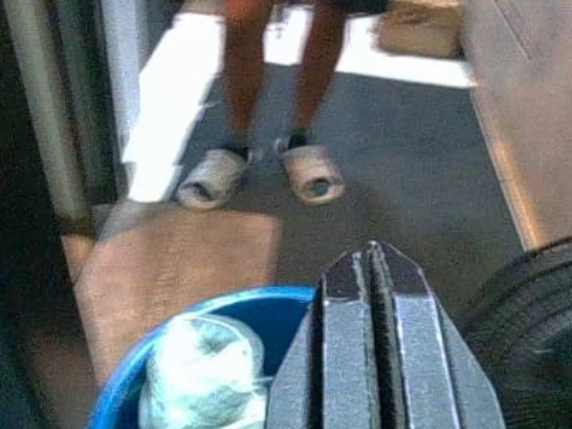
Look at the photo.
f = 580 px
Input: Tell me the distance from the viewpoint to the spot at (115, 17). Tell me briefly.
Output: The depth of the spot at (115, 17) is 44.0in.
Input: Do you think the grey garment located at (189, 409) or the spot at (71, 185) is closer to the camera? Use a full sentence.
Output: Of the grey garment located at (189, 409) and the spot at (71, 185), the lower depth value goes to the grey garment located at (189, 409).
Input: I'm wondering how far the spot at (545, 262) is from the spot at (145, 256). Use a full sentence.
Output: As the crow flies, the spot at (145, 256) to the spot at (545, 262) is 32.8in.
Input: In the actual world, the grey garment located at (189, 409) is how far from the spot at (71, 185)? Use a full sentence.
Output: The grey garment located at (189, 409) and the spot at (71, 185) sit about 31.6in from each other.
Input: does the camera sit more than 10in from the spot at (545, 262)
Reply YES or NO.
Output: YES
Input: If I'm looking through this camera, how far away is the spot at (29, 404)? Use a full sentence.
Output: The spot at (29, 404) has a depth from the camera of 16.9in.
Input: I'd like the distance from the camera to the spot at (145, 256). Use a full sentence.
Output: The estimated depth of the spot at (145, 256) from the camera is 46.4in.
